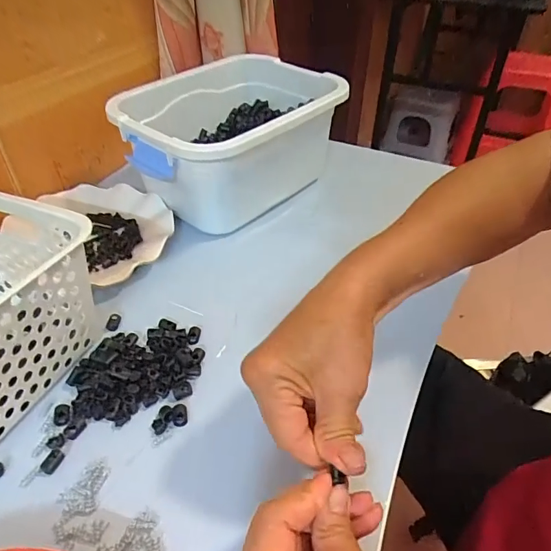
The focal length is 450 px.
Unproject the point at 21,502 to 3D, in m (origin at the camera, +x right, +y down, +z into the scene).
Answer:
(-0.165, 0.147, 0.291)

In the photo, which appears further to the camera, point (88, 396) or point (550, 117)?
point (550, 117)

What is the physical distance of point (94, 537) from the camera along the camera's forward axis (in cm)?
27.6

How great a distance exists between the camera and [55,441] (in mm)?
323

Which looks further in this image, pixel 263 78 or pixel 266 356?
pixel 263 78

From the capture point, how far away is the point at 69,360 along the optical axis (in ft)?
1.196

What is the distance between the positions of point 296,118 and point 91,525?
15.59 inches

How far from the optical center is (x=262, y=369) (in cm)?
25.6

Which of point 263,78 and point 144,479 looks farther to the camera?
point 263,78

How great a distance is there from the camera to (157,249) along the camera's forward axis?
18.47 inches

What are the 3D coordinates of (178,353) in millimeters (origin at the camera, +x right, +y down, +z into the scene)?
(-81, 65, 374)

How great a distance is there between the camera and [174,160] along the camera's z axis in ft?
1.449

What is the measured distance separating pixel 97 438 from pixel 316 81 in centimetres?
47.3

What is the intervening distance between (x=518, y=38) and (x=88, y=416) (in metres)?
1.647

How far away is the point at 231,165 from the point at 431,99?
4.994ft

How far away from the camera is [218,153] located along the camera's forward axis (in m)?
0.425

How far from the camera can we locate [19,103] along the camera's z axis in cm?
47.8

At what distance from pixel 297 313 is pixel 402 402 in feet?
0.585

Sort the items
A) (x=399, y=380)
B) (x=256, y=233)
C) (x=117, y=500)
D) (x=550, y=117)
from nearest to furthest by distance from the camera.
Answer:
(x=117, y=500) < (x=399, y=380) < (x=256, y=233) < (x=550, y=117)

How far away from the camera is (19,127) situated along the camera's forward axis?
1.591 ft

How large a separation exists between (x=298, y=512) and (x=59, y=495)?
169 mm

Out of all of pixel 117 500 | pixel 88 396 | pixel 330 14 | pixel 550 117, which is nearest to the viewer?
pixel 117 500

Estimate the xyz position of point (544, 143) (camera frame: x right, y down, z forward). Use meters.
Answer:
(0.198, -0.097, 0.331)
